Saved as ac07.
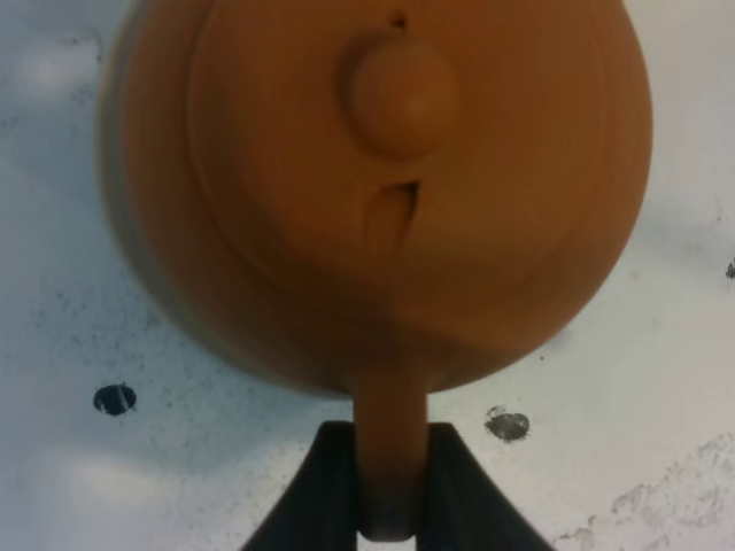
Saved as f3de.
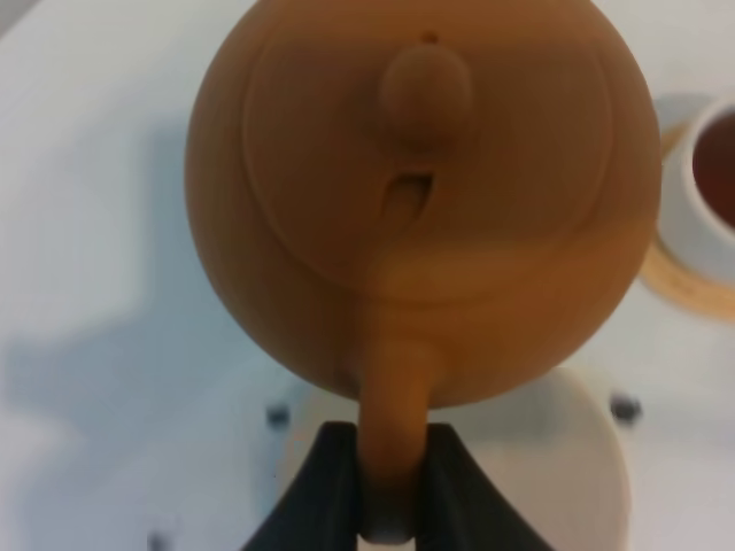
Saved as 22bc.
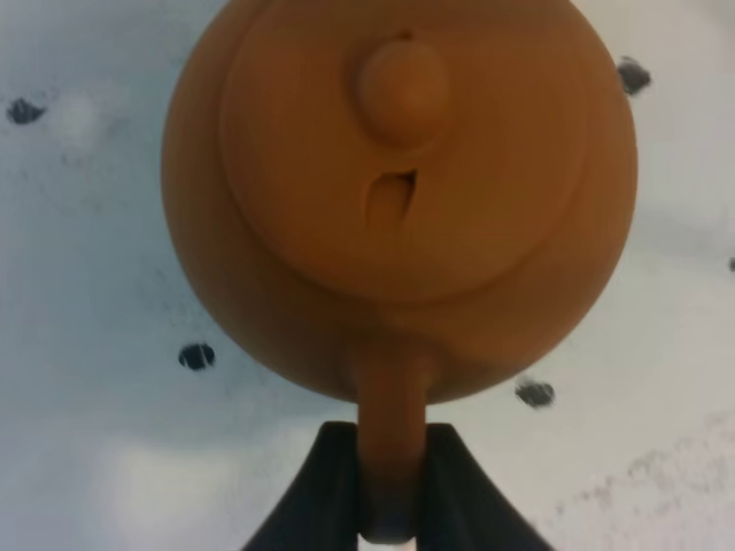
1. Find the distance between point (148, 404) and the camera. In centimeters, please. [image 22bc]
Depth: 17.9 centimeters.
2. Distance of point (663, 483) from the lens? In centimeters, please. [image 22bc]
Estimated at 19.1 centimeters.
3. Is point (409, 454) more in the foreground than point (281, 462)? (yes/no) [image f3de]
Yes
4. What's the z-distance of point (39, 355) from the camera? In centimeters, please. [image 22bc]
17.7 centimeters.
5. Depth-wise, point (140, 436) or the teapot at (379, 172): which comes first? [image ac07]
The teapot at (379, 172) is closer to the camera.
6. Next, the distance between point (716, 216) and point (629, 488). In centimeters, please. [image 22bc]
approx 7.7 centimeters
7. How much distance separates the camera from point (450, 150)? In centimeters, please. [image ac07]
Its depth is about 9.1 centimeters.
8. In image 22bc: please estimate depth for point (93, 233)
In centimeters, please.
The depth is 17.8 centimeters.
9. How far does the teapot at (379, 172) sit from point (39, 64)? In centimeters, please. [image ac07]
I get 9.7 centimeters.
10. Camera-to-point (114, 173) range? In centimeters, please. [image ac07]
Maybe 14.9 centimeters.
